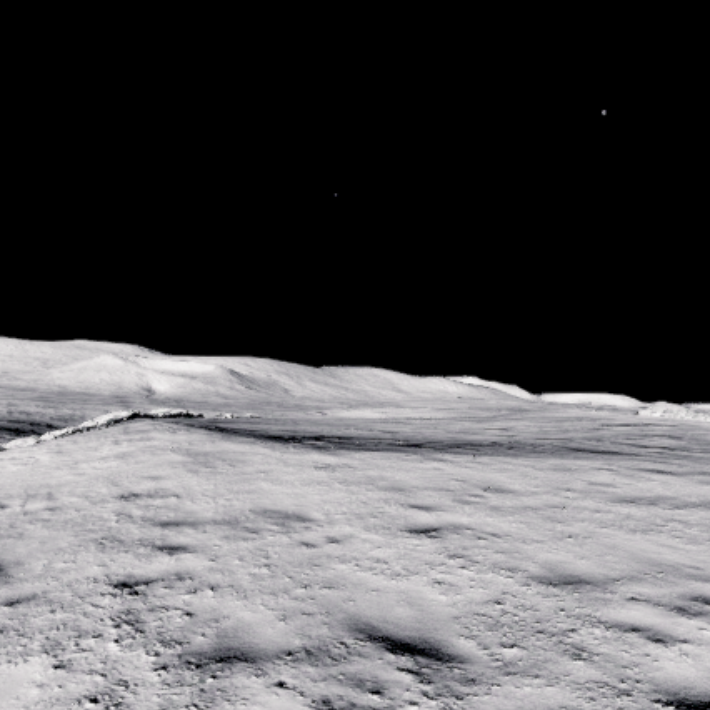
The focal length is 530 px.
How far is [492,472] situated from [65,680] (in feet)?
29.8

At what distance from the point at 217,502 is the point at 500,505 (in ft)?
16.6

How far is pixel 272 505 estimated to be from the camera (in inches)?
369

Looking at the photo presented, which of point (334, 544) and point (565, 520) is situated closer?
point (334, 544)

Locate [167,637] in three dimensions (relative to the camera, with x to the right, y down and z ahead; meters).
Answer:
(-1.88, 2.85, 5.15)

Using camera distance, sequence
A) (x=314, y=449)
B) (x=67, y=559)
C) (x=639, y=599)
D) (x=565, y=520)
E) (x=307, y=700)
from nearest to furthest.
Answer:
(x=307, y=700), (x=639, y=599), (x=67, y=559), (x=565, y=520), (x=314, y=449)

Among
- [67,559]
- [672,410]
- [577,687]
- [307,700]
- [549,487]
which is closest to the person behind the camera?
[307,700]

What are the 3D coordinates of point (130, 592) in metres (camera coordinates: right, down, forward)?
(-2.70, 2.87, 6.15)

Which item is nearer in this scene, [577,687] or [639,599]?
[577,687]

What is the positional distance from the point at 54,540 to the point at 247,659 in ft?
16.3

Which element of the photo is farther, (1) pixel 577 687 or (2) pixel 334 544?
(2) pixel 334 544

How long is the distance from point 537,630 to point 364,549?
2645 mm

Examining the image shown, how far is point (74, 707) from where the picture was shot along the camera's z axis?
4.16 metres

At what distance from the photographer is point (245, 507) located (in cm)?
929

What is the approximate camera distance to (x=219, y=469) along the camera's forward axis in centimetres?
1176

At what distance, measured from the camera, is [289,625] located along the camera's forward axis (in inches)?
212

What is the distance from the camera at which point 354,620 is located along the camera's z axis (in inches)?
218

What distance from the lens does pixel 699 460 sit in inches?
552

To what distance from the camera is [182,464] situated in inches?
481

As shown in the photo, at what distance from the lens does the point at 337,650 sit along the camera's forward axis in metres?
4.96

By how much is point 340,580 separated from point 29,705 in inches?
135

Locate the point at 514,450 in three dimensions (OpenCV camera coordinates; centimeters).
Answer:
(432, 272, 1498)

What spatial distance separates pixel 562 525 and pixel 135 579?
20.8ft
